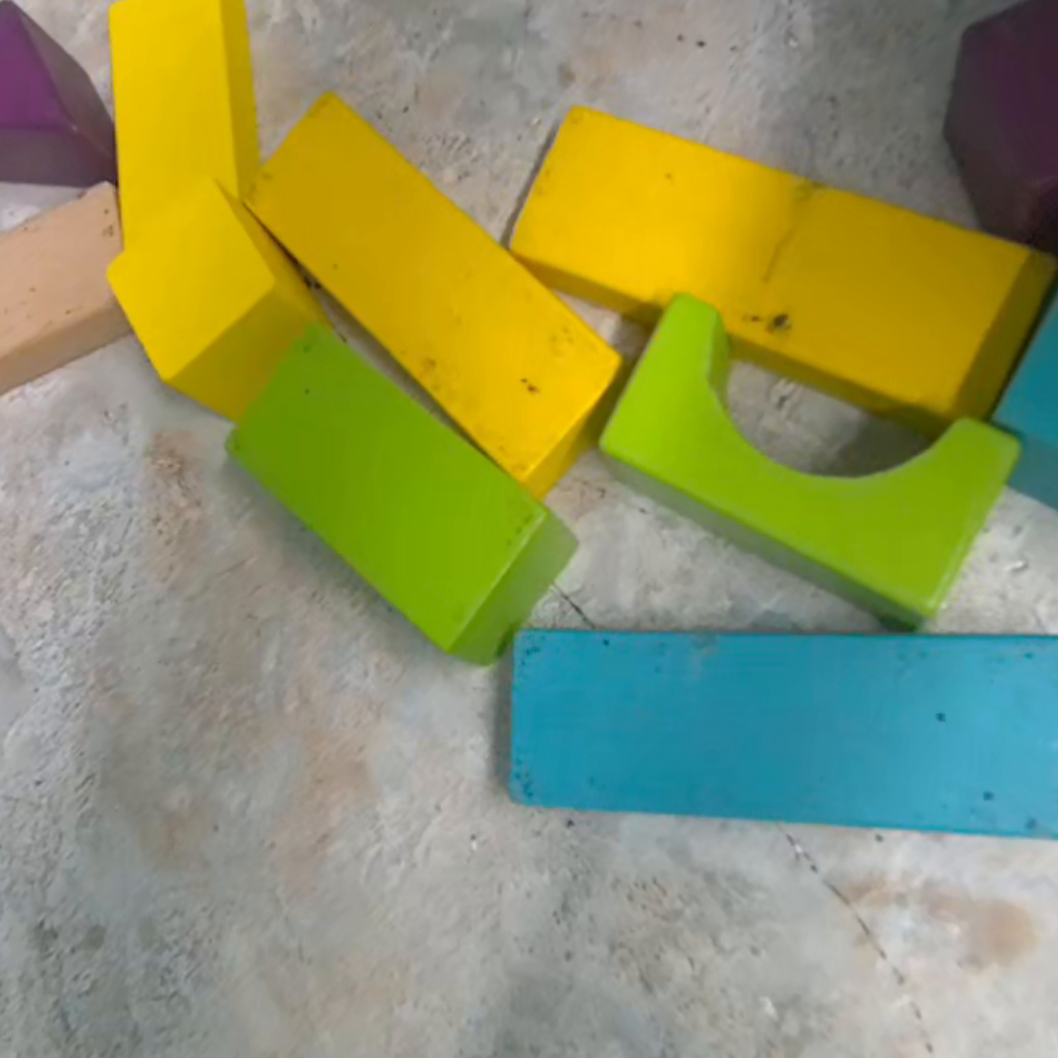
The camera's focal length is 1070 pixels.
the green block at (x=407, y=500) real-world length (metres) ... 0.064
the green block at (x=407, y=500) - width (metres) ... 0.029
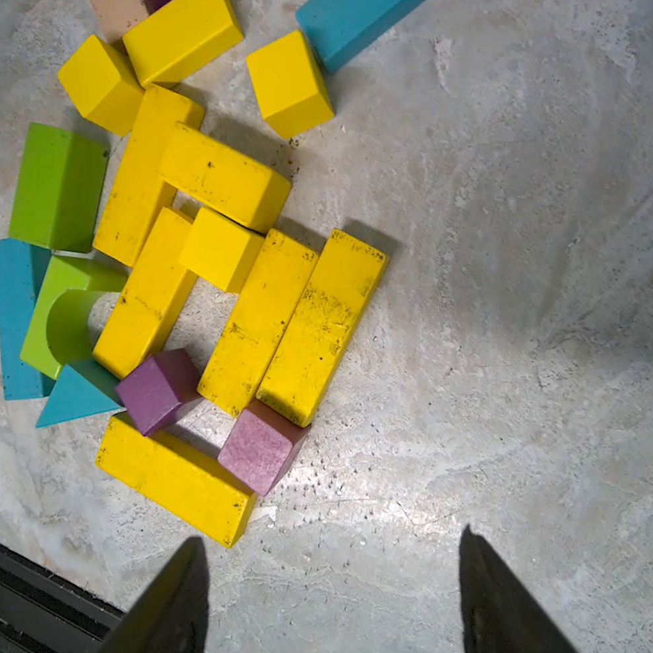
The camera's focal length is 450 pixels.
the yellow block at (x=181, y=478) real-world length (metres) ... 0.092
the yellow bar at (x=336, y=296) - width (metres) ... 0.031
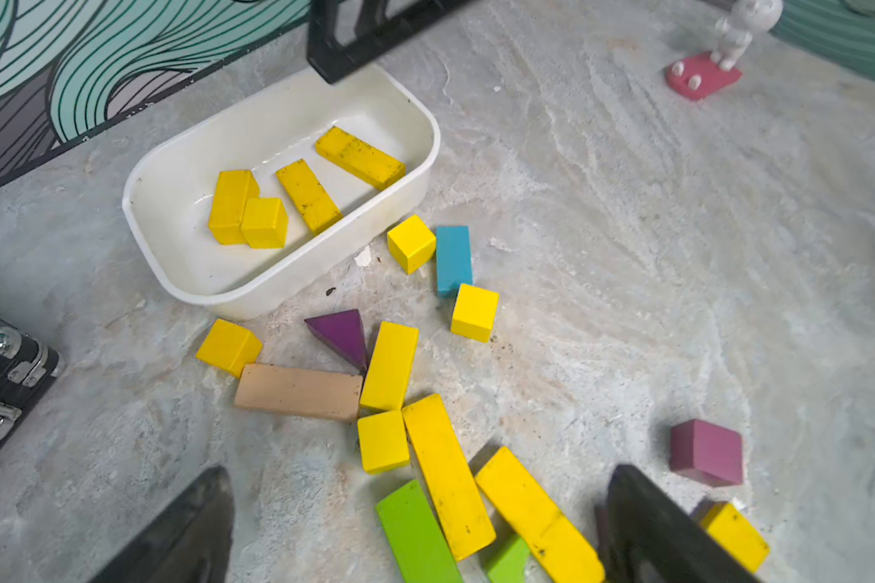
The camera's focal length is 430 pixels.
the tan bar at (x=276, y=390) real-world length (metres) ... 0.087
